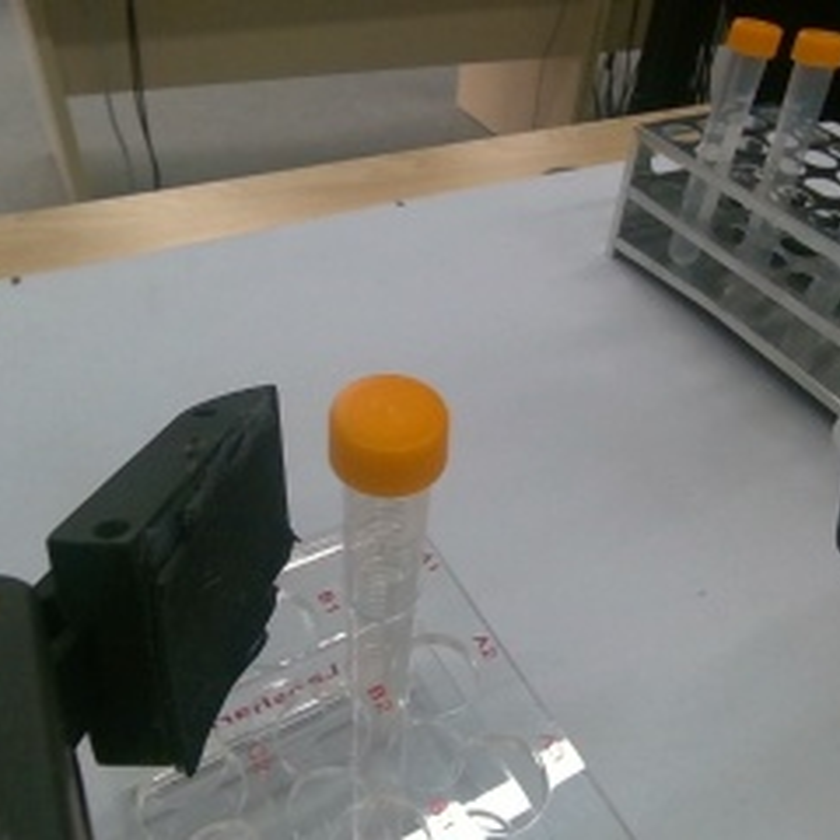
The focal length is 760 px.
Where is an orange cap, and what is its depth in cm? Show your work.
Position in the image: (390, 418)
Edges: (388, 376), (388, 495)
Size in pixels = 495 - 376 = 119 px
True size ≈ 2.2 cm
Depth = focal length · true size / size in pixels = 760 · 2.2 / 119 = 14.1 cm
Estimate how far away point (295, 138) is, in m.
2.06
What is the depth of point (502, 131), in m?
2.10
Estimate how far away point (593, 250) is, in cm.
41.9
